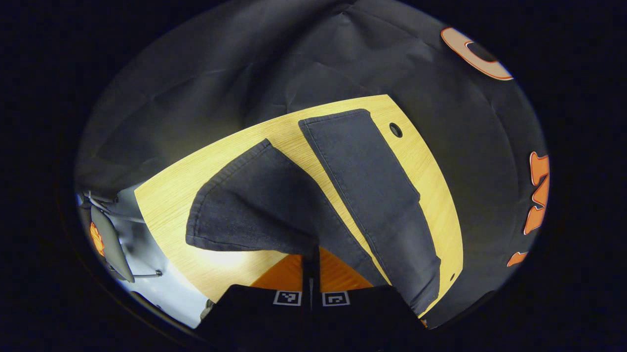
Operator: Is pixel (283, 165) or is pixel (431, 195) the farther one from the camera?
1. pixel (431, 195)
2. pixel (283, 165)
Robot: 1
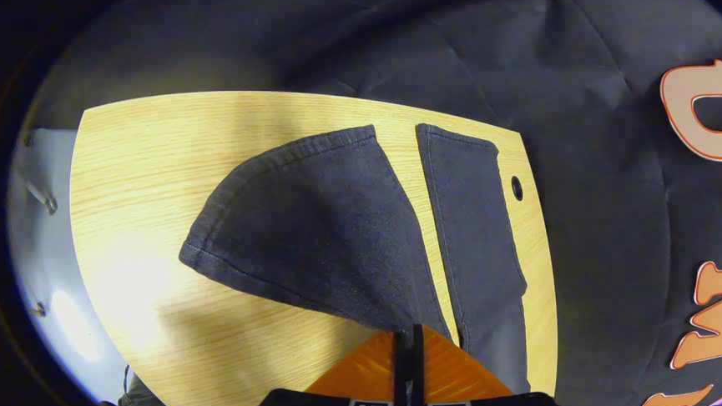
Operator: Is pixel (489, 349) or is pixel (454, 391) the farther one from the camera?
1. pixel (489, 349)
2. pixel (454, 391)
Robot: 1
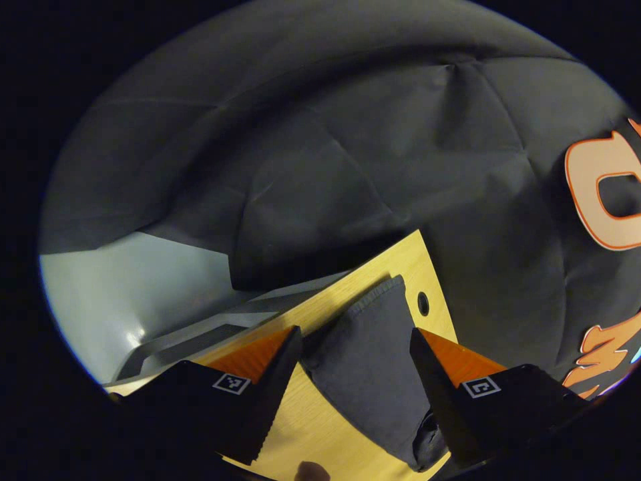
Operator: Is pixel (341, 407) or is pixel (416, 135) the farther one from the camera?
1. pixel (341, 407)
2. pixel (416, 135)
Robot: 2
